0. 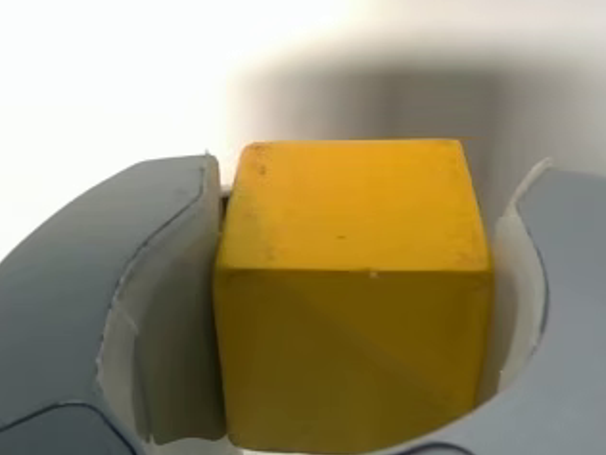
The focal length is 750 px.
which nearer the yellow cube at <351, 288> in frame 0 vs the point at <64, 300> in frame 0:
point at <64, 300> in frame 0
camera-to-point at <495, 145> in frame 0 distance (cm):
23.4
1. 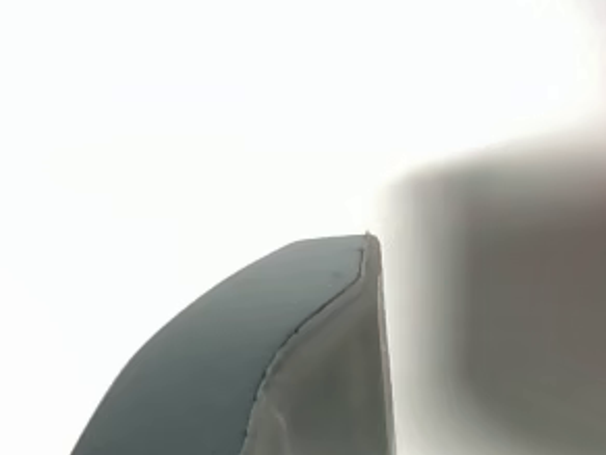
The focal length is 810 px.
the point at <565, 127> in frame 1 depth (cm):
16.9
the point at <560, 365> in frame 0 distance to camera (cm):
7.1
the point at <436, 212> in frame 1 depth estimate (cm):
18.5
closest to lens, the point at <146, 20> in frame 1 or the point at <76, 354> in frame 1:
point at <146, 20> in frame 1
